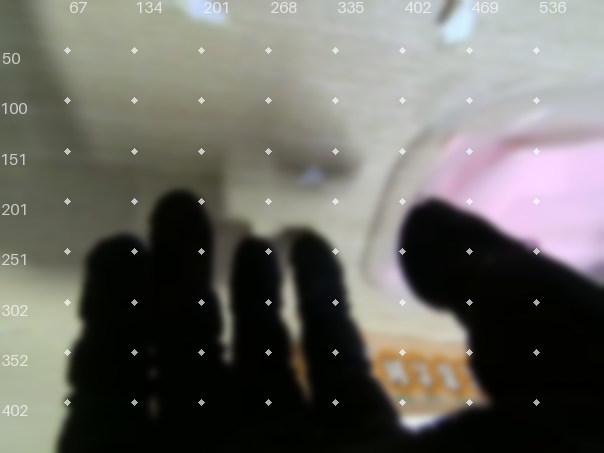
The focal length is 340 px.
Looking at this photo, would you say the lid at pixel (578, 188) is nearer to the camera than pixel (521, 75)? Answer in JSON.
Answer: {"result": false}
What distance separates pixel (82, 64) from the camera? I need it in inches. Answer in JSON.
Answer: {"result_in": 3.3}
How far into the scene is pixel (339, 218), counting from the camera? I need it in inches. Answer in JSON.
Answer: {"result_in": 5.4}
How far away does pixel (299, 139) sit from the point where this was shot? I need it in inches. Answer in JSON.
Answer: {"result_in": 4.3}
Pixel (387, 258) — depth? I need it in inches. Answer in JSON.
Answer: {"result_in": 6.4}
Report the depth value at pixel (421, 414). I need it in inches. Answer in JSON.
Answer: {"result_in": 7.6}
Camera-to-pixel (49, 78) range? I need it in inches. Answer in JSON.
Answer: {"result_in": 3.3}
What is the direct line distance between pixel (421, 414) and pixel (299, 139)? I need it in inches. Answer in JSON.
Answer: {"result_in": 6.8}
